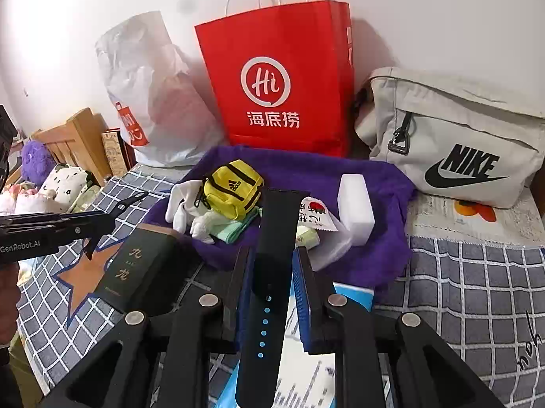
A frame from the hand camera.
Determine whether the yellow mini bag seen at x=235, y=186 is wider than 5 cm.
yes
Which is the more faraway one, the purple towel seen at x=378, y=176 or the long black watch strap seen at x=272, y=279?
the purple towel
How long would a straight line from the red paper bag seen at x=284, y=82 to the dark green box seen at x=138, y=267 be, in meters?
0.317 m
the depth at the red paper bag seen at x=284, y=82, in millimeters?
334 mm
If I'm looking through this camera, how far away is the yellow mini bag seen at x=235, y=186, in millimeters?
359 mm
